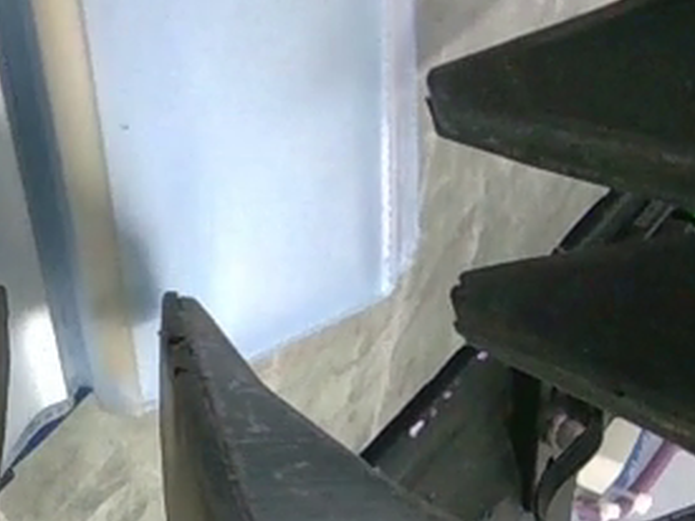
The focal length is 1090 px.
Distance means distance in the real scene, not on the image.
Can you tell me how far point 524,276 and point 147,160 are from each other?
85mm

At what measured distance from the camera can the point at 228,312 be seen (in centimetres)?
16.5

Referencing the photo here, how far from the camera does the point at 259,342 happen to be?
0.172 metres

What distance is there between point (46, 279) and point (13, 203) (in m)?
0.014

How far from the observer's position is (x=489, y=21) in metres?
0.270

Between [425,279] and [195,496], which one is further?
[425,279]

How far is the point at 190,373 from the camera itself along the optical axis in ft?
0.359

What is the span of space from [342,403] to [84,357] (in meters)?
0.114

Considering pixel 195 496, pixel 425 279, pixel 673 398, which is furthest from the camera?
pixel 425 279

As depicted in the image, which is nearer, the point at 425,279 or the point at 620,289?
the point at 620,289

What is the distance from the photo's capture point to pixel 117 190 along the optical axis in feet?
0.464

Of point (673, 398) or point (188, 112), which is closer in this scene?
point (188, 112)

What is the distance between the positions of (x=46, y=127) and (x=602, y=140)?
7.3 centimetres

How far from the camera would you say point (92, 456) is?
18.9 centimetres

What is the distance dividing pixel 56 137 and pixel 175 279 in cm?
3.0

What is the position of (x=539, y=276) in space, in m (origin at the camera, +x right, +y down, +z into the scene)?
(0.032, 0.003, 0.203)

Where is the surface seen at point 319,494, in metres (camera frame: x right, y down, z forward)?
(-0.002, 0.017, 0.082)

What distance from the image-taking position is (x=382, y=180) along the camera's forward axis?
17.7cm

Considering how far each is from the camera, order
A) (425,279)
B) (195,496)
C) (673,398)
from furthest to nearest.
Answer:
(425,279) > (673,398) > (195,496)

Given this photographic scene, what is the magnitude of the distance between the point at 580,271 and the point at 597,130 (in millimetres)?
55

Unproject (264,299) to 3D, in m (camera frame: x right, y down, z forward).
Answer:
(-0.013, 0.006, 0.169)

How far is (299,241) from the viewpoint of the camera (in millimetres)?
169

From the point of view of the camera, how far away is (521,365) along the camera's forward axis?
19.9 cm
